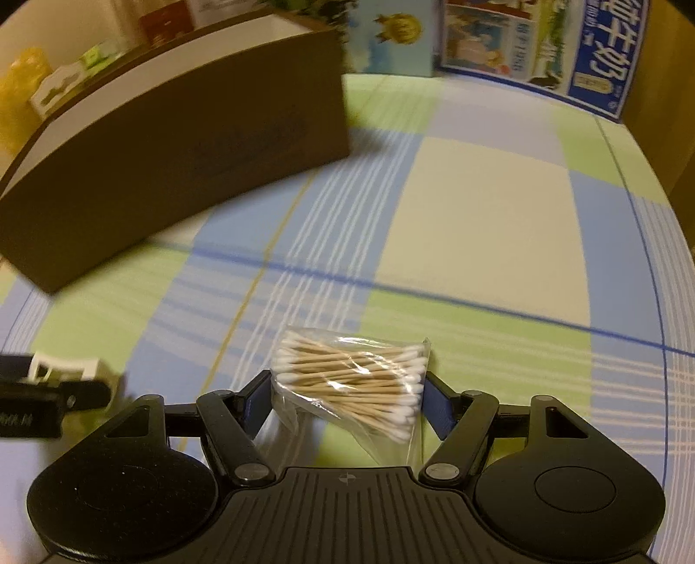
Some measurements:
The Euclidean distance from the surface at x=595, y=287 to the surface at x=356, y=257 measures 17.1 cm.
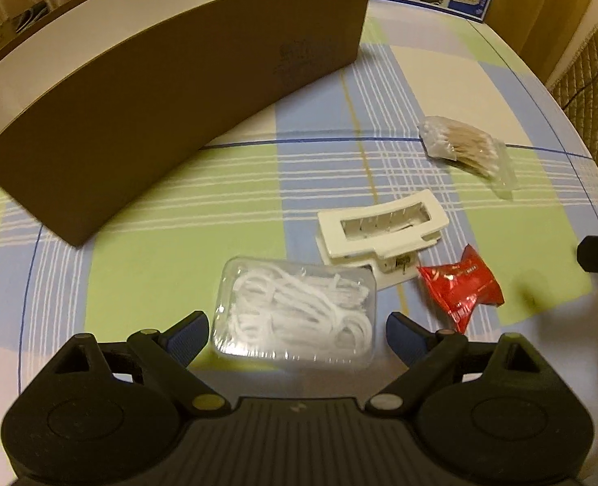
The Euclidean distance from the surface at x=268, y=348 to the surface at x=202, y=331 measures 3.1 cm.
